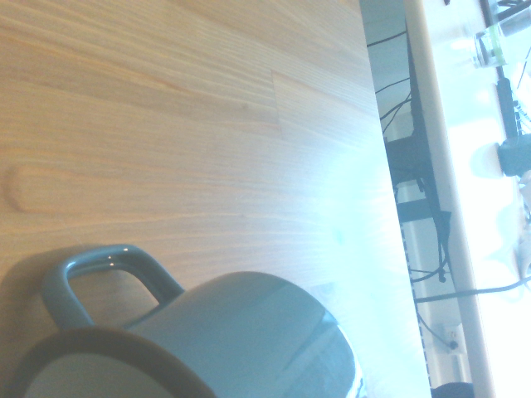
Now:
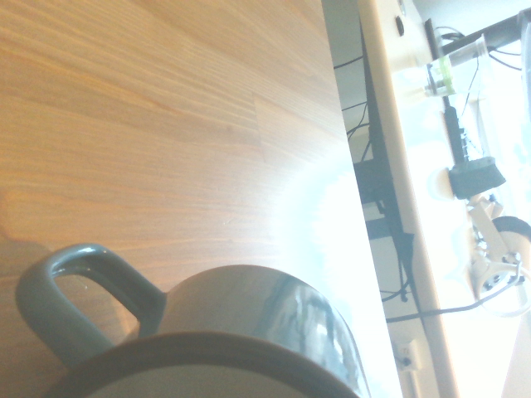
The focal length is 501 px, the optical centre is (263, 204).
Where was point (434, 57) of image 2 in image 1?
[487, 25]
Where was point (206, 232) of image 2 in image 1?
[216, 207]
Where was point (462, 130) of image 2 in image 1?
[516, 103]
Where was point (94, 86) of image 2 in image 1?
[104, 70]
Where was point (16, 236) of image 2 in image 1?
[27, 208]
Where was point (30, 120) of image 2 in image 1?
[41, 103]
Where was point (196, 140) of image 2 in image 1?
[208, 119]
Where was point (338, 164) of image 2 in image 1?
[367, 140]
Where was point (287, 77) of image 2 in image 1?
[311, 54]
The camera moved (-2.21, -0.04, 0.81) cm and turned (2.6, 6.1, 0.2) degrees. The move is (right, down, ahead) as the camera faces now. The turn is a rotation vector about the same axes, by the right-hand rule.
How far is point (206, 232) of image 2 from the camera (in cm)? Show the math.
In image 1: (216, 207)
Lens distortion: small
Corrected for the turn = (216, 207) rotated by (-2.6, -6.1, -0.2) degrees = (161, 230)
Shift in x = 161 − 206 = -45 px
Pixels from centre = 161 − 263 = -102 px
Depth = (focal length × move right − pixels from centre × move ahead) ÷ shift = (501 × (-2.21) − (-102) × 0.81) ÷ (-45) = (-1107.21 − (-82.62)) ÷ (-45) = -1024.59 ÷ (-45) = 22.8 cm
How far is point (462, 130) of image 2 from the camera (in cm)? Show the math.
In image 1: (516, 103)
Lens distortion: small
Corrected for the turn = (516, 103) rotated by (-2.6, -6.1, -0.2) degrees = (450, 130)
Shift in x = 450 − 462 = -12 px
Pixels from centre = 450 − 263 = 187 px
Depth = (focal length × move right − pixels from centre × move ahead) ÷ shift = (501 × (-2.21) − 187 × 0.81) ÷ (-12) = (-1107.21 − 151.47) ÷ (-12) = -1258.68 ÷ (-12) = 104.9 cm
